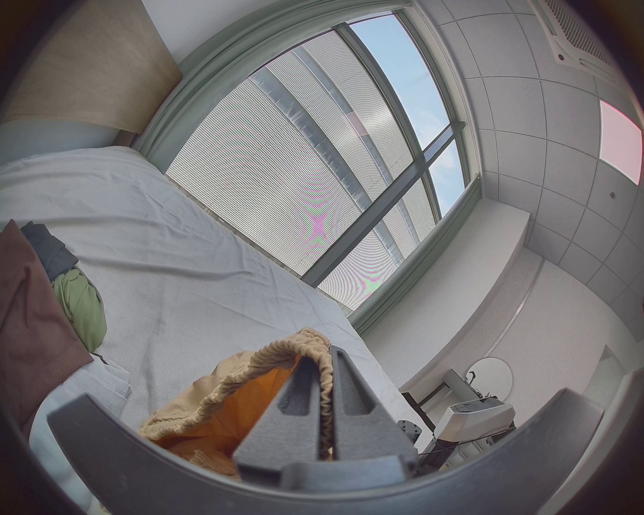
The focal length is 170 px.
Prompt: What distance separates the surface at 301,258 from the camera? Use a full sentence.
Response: The camera is separated from the surface at 301,258 by 1.50 m.

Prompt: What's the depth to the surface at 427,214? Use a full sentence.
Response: The surface at 427,214 appears at a camera distance of 1.85 m.

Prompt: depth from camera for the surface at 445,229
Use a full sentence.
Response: The image puts the surface at 445,229 at a depth of 1.83 m.

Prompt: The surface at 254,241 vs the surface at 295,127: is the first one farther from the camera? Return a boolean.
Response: true

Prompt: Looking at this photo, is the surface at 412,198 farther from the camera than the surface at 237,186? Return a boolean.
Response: true

